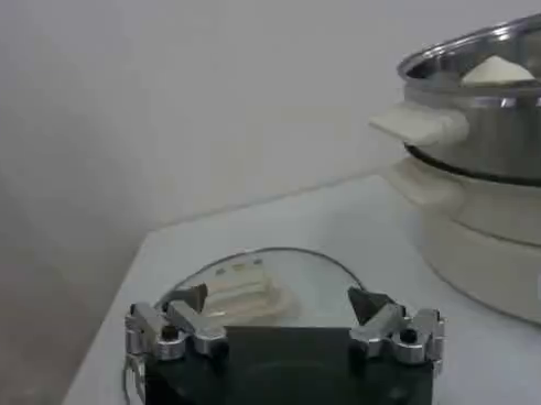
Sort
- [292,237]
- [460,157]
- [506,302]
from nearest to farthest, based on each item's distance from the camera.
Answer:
[460,157], [506,302], [292,237]

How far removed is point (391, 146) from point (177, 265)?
421 mm

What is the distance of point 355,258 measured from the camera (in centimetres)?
47.6

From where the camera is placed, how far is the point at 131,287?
1.852 ft

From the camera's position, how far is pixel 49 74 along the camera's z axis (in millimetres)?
588

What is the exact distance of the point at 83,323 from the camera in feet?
2.766

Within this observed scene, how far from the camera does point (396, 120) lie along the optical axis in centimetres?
31.7

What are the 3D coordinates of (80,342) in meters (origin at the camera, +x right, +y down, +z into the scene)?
(-0.465, 0.345, 0.875)

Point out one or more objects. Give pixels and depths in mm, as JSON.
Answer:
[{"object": "side handle", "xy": [420, 123], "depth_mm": 292}, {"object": "steamer", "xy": [528, 132], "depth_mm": 246}, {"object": "cover", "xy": [242, 288], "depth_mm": 451}]

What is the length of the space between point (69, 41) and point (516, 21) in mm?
618

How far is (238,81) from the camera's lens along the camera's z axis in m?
0.598

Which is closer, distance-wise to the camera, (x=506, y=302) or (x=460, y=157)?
(x=460, y=157)

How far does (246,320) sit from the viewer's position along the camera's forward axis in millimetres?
404

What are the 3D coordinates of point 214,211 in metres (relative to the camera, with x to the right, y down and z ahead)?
(-0.110, 0.018, 0.706)

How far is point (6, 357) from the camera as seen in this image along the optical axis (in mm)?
899

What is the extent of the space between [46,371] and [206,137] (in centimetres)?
78.2

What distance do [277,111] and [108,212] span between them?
1.261ft

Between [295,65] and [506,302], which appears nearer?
[506,302]
